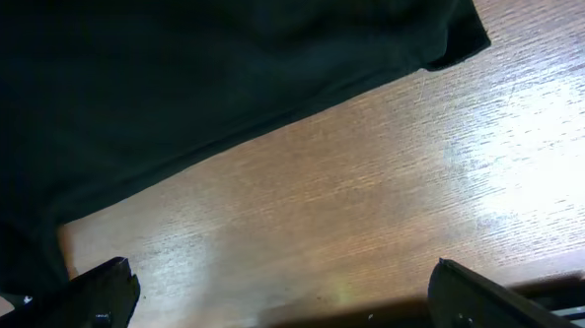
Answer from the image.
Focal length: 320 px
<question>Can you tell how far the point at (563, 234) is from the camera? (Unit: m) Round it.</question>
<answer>0.23</answer>
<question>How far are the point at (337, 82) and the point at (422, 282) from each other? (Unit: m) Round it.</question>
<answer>0.18</answer>
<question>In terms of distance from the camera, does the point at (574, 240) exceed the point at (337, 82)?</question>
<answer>yes</answer>
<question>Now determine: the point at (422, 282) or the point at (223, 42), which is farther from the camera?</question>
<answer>point at (422, 282)</answer>
